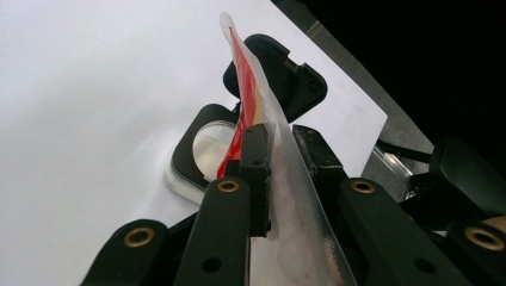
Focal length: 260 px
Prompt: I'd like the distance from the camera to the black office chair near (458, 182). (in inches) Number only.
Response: 12.9

